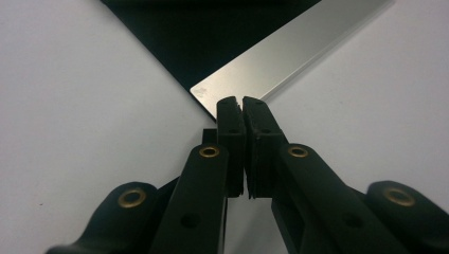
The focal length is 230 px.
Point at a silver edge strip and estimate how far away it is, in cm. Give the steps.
Pixel: (286, 52)
Opposite edges: (279, 29), (304, 66)
Size in pixels = √((304 - 279)² + (66 - 29)²) = 45 px
Physical size ≈ 2.8 cm
Depth = focal length · physical size / size in pixels = 230 · 2.8 / 45 = 14.3 cm
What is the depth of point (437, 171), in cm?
10.7
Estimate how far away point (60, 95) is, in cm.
12.6
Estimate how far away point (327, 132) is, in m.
0.116
